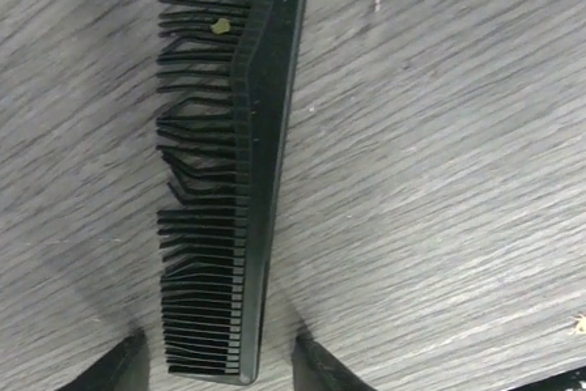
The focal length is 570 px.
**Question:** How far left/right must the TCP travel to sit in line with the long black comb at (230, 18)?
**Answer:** right 0.4 cm

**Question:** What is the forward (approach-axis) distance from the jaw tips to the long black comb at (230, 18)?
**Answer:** ~1.3 cm

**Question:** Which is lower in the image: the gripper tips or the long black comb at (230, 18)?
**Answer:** the gripper tips

